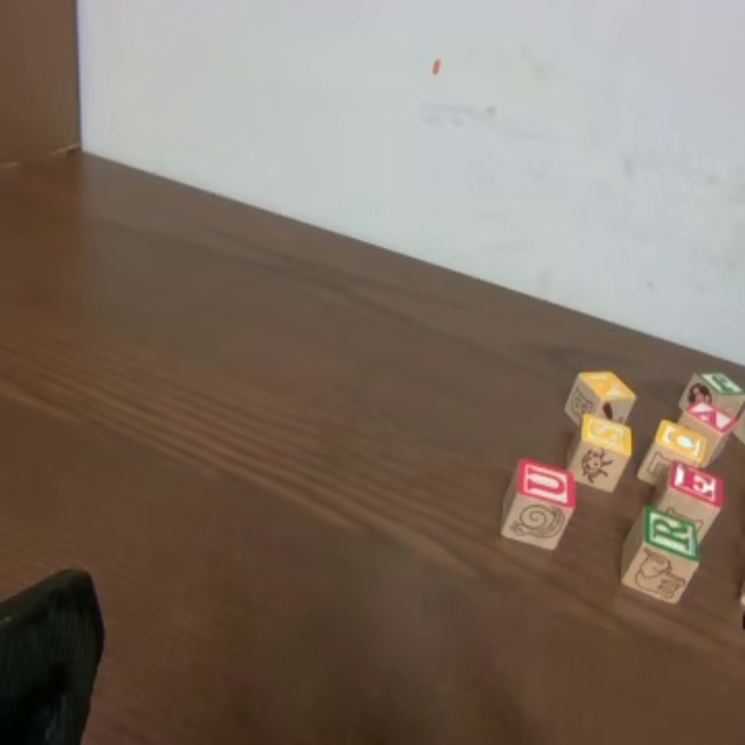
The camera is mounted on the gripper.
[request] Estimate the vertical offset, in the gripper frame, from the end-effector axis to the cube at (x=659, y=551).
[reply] 14.7 centimetres down
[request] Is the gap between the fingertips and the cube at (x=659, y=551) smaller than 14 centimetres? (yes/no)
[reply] no
